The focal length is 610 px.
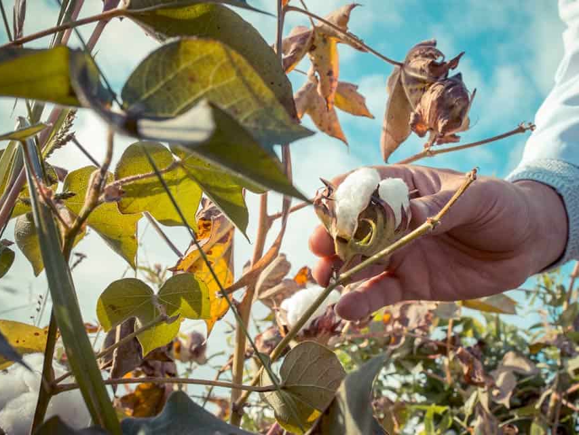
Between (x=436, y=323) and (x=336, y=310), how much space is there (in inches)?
24.7

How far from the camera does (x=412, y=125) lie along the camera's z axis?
478 millimetres

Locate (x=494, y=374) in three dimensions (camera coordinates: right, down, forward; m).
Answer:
(0.29, 0.22, 0.84)

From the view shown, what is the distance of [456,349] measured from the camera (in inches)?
33.0

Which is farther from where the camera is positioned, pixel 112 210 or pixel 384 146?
pixel 384 146

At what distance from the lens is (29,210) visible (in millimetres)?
342

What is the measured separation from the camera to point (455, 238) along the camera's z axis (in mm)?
665

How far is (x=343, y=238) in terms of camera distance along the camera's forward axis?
0.32m

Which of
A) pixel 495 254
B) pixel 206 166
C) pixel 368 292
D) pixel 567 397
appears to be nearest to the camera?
pixel 206 166

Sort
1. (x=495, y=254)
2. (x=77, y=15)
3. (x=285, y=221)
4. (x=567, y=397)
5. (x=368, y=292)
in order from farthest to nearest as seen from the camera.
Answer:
1. (x=567, y=397)
2. (x=495, y=254)
3. (x=368, y=292)
4. (x=285, y=221)
5. (x=77, y=15)

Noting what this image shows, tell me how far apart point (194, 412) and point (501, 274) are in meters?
0.56

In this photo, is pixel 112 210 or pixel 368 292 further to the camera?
pixel 368 292

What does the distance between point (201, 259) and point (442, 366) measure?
72 cm

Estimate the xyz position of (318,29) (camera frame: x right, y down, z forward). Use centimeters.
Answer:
(2, -16, 51)

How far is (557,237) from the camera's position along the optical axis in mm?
762

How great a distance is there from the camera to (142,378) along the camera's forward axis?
248mm

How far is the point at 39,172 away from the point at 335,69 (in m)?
0.33

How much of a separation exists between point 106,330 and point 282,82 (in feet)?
0.60

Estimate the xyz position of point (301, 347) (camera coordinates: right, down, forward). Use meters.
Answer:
(0.01, 0.06, 0.28)

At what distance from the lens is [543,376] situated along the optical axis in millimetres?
1039

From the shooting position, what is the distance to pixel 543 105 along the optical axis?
982mm

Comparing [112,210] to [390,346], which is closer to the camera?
[112,210]

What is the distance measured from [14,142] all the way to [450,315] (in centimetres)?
68
